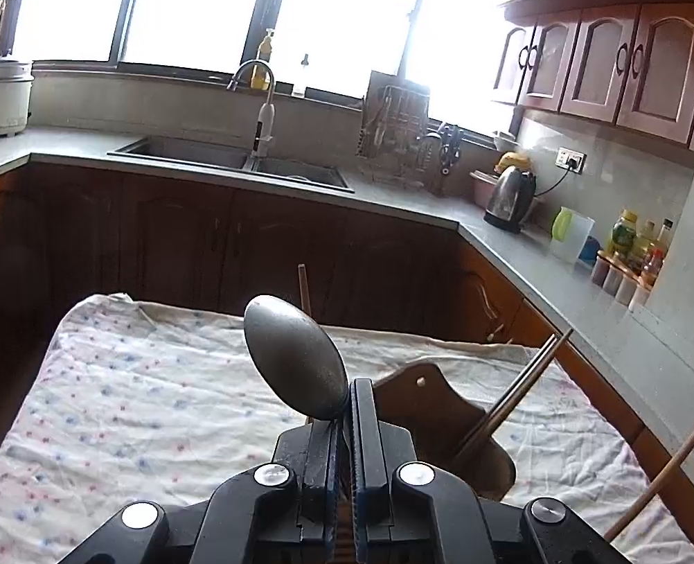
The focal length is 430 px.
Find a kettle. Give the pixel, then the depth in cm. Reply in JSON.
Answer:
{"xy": [511, 200], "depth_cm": 141.5}

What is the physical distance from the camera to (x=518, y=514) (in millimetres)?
68

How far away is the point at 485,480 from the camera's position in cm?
28.7

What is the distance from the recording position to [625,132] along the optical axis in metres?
1.04

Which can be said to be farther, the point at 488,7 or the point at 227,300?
the point at 488,7

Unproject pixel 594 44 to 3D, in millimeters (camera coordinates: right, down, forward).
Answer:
(820, -781, 1078)

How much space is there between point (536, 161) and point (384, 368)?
1652 millimetres

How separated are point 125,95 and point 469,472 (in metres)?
1.86

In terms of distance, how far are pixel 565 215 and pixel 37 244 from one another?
173.0cm

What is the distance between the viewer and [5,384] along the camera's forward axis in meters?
1.05

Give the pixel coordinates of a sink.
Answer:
(236, 162)

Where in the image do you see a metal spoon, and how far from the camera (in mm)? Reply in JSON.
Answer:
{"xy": [295, 359], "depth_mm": 100}

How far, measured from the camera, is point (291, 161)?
1606 millimetres

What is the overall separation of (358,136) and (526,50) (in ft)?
2.67

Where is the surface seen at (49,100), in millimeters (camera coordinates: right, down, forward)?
(-1337, -821, 1458)

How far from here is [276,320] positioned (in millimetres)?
105

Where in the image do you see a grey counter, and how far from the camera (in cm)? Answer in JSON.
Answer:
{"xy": [589, 301], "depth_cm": 96.7}

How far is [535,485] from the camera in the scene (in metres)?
0.43

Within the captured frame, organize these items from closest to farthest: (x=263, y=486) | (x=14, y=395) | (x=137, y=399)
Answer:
(x=263, y=486) < (x=137, y=399) < (x=14, y=395)

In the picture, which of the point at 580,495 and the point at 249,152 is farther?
the point at 249,152

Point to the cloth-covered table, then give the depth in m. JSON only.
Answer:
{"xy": [139, 418], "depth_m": 0.392}

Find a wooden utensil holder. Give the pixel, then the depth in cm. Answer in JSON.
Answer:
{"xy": [430, 404], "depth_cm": 30.0}

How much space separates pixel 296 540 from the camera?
0.07 meters
